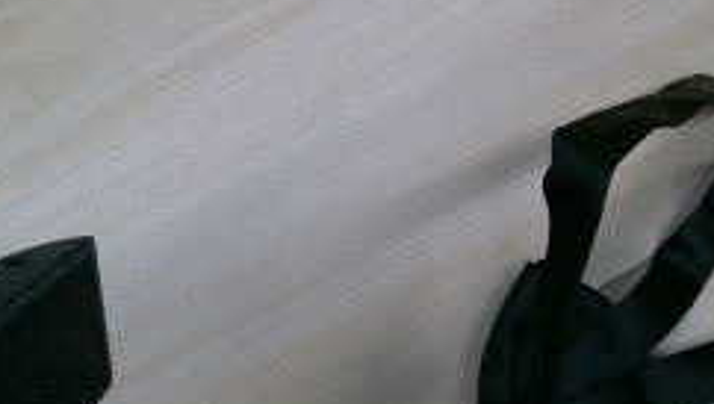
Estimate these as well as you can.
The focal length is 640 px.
<question>Give the depth of the spot at pixel <523, 36> relative to the camera. I need it in millimetres.</question>
<answer>189 mm</answer>
<question>i need the depth for the spot at pixel <626, 364>
I need it in millimetres.</question>
<answer>153 mm</answer>
<question>From the camera, how far is the spot at pixel <160, 240> in millimetres?</question>
<answer>167 mm</answer>
<question>How long would a straight line from the spot at pixel <674, 10> to the spot at pixel <349, 28> be in millimetres?</question>
<answer>97 mm</answer>
<question>What depth does the camera see the spot at pixel <674, 10> at in millimetres?</question>
<answer>193 mm</answer>
<question>From the viewpoint of this shot, is the spot at pixel <349, 28> under 110 mm away? Yes or no?</question>
<answer>No</answer>
<question>In the actual world, the spot at pixel <626, 364> is how far from the spot at pixel <160, 240> in millimetres?</question>
<answer>122 mm</answer>
<question>How much distance separates the camera from the spot at pixel <137, 116> in millimetres?</question>
<answer>179 mm</answer>
